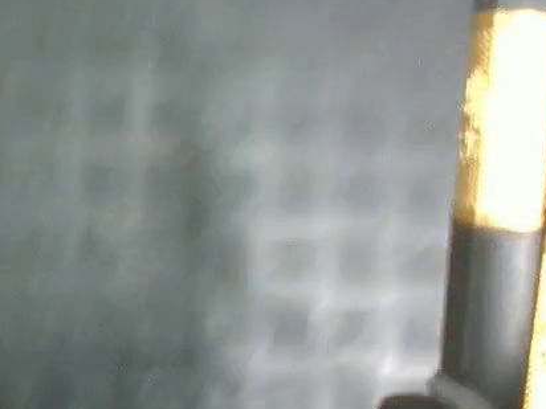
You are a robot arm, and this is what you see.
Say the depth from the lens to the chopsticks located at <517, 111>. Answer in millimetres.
The camera sees the chopsticks located at <517, 111> at a depth of 114 millimetres.
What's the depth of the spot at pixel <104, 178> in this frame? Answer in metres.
The spot at pixel <104, 178> is at a depth of 0.189 metres.
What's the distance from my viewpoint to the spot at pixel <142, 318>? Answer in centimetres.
The spot at pixel <142, 318> appears at a camera distance of 19.0 centimetres.
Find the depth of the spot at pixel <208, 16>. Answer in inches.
The camera sees the spot at pixel <208, 16> at a depth of 7.6 inches.
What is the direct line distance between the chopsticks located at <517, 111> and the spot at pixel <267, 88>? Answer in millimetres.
The direct distance between the chopsticks located at <517, 111> and the spot at pixel <267, 88> works out to 86 millimetres.
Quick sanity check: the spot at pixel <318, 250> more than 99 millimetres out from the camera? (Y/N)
Y
